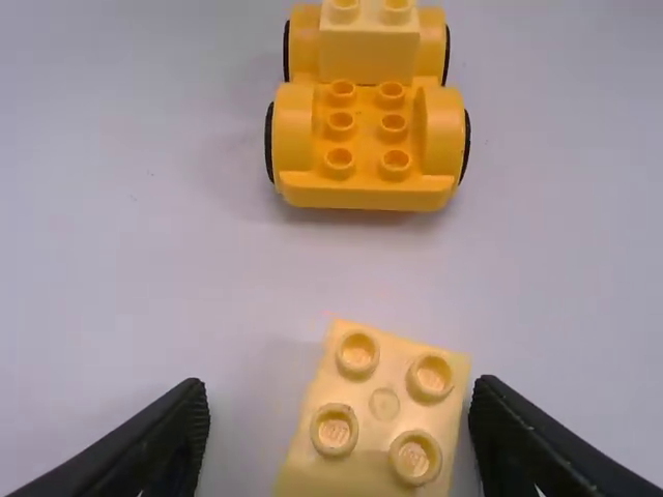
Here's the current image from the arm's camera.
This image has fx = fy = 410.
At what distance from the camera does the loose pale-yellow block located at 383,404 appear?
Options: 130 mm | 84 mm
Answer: 84 mm
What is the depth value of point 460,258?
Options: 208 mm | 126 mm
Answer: 126 mm
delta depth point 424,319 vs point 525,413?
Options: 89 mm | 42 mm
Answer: 42 mm
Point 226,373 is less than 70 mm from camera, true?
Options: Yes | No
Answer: No
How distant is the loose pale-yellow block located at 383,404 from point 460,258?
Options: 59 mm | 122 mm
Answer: 59 mm
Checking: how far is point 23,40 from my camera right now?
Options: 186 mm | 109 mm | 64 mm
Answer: 186 mm
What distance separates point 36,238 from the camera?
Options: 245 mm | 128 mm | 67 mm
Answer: 128 mm
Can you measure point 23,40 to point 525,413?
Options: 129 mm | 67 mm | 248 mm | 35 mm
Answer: 248 mm
